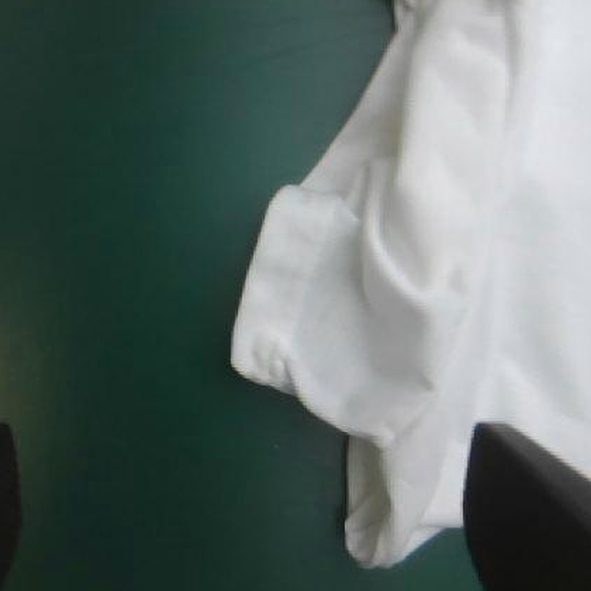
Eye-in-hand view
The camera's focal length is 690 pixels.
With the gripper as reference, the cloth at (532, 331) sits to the right.
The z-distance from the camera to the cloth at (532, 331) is 24.6 centimetres.
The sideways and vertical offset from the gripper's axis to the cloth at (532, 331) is 10.2 centimetres to the right and 2.9 centimetres down.
